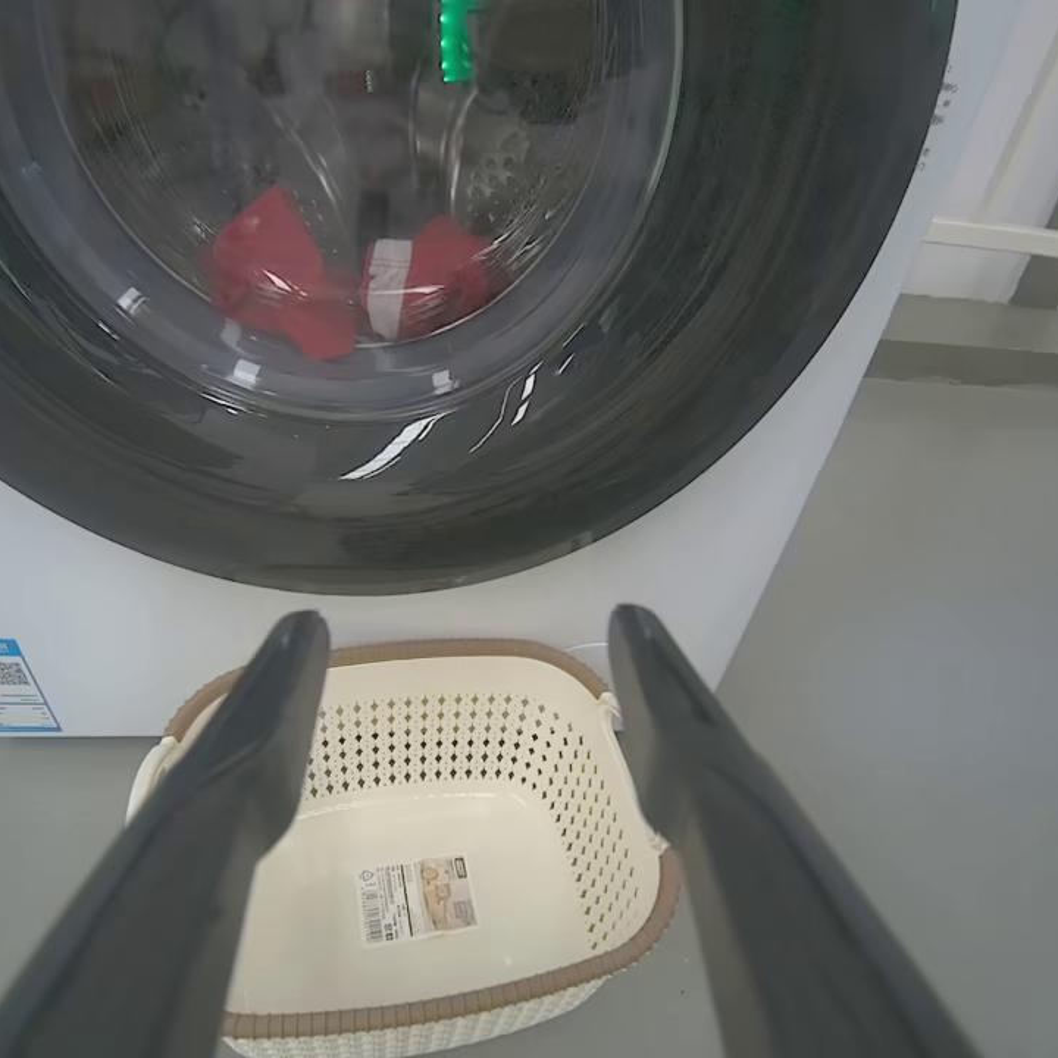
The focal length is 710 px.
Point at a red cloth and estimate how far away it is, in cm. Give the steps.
Location: (274, 291)
Endpoints: (230, 318), (323, 263)
Size in pixels = √((323 - 230)² + (318 - 263)²) = 108 px
Actual size ≈ 6.4 cm
Depth = focal length · actual size / size in pixels = 710 · 6.4 / 108 = 42.1 cm
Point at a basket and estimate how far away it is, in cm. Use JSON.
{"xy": [470, 835], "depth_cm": 54.2}
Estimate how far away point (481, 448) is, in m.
0.367
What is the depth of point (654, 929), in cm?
36.2
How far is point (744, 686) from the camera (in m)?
0.678
